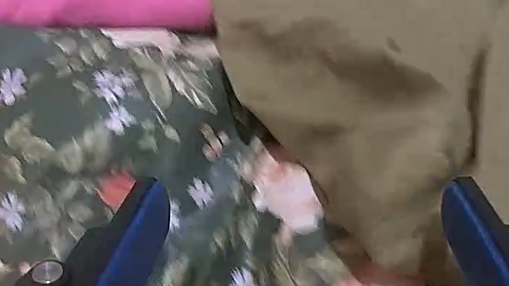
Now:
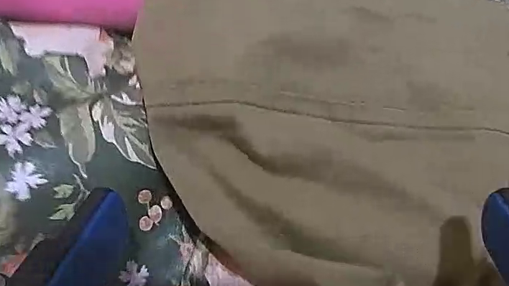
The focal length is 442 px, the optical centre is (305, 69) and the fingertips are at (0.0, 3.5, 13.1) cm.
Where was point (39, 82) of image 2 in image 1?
[126, 63]
